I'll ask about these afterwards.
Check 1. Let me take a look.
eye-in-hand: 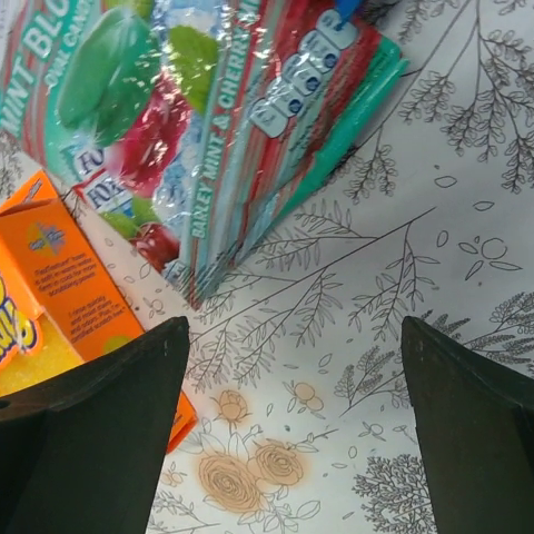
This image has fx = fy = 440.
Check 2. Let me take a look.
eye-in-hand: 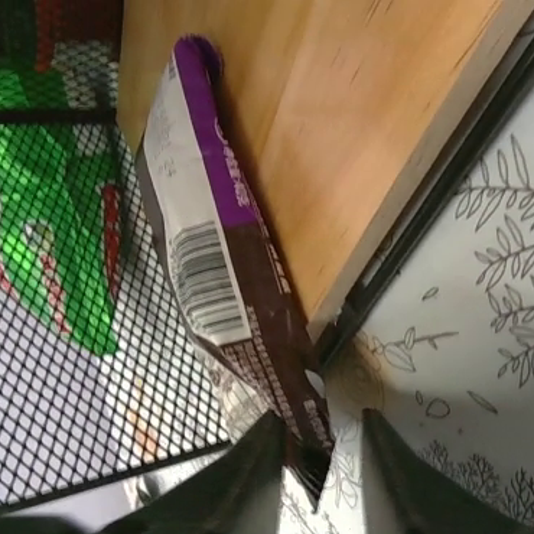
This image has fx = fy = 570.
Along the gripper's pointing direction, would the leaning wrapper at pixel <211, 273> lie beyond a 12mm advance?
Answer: Yes
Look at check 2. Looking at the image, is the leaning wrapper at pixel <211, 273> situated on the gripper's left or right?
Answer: Left
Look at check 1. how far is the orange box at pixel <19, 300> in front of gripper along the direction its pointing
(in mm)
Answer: 32mm
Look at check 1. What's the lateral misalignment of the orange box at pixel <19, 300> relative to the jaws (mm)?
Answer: 122mm to the left
